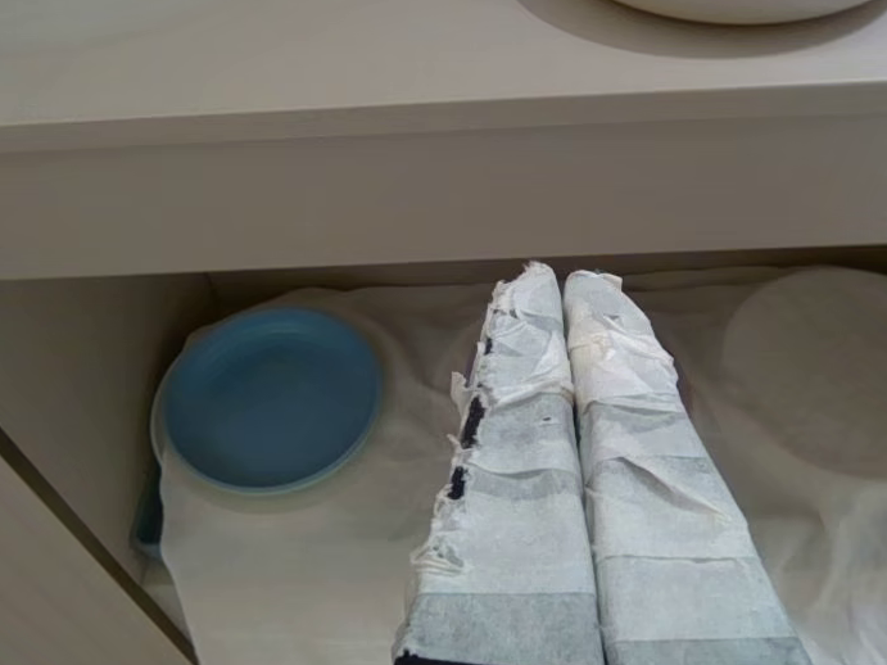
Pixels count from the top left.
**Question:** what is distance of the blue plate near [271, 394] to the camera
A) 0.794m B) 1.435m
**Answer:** A) 0.794m

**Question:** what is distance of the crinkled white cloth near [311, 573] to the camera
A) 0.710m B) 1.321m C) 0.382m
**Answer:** A) 0.710m

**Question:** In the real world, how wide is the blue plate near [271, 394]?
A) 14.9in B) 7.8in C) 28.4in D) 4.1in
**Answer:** B) 7.8in

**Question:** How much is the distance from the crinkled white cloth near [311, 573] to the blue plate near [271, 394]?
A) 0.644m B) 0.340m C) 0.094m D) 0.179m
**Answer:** D) 0.179m

